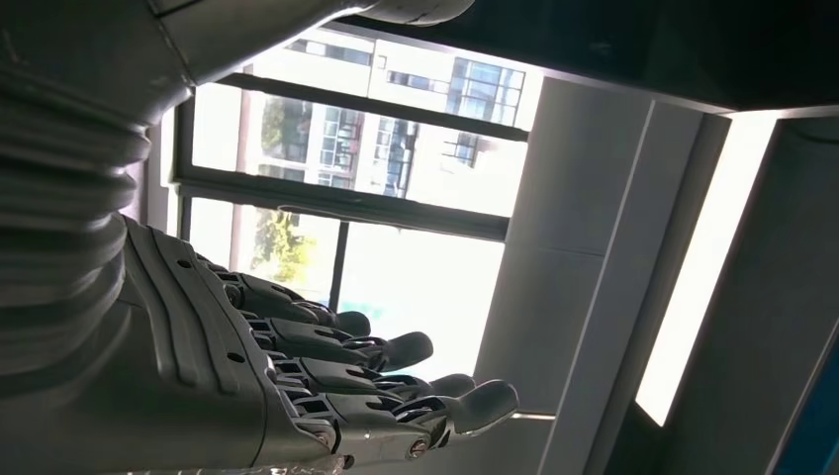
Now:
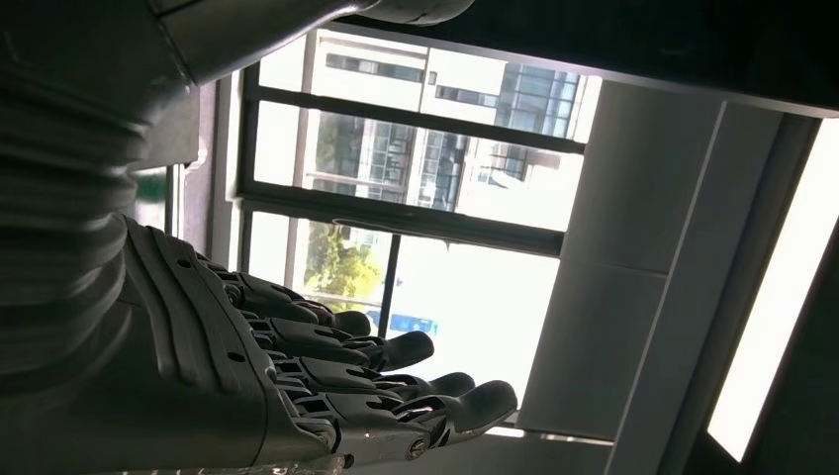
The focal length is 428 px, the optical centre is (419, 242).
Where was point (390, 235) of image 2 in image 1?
[338, 221]
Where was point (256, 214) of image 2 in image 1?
[196, 200]
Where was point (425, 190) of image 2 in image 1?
[377, 176]
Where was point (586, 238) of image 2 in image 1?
[529, 225]
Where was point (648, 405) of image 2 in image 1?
[587, 380]
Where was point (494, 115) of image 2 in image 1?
[444, 101]
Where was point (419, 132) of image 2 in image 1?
[369, 117]
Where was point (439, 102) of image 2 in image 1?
[390, 87]
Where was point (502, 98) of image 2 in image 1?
[452, 84]
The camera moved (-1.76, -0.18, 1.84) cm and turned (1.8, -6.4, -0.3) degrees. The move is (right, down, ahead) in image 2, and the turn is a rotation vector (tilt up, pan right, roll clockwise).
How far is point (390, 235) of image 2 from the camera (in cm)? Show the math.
Match in image 1: (338, 221)
Lens distortion: small
Without the rotation = (338, 221) rotated by (-1.8, 6.4, 0.3) degrees = (387, 234)
Parallax in x = 387 - 390 = -3 px, too small to triangulate
Estimated depth ≈ 309.0 cm
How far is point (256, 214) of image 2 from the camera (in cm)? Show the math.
Match in image 1: (196, 200)
Lens distortion: small
Without the rotation = (196, 200) rotated by (-1.8, 6.4, 0.3) degrees = (254, 214)
Parallax in x = 254 - 256 = -2 px, too small to triangulate
Estimated depth ≈ 311.8 cm
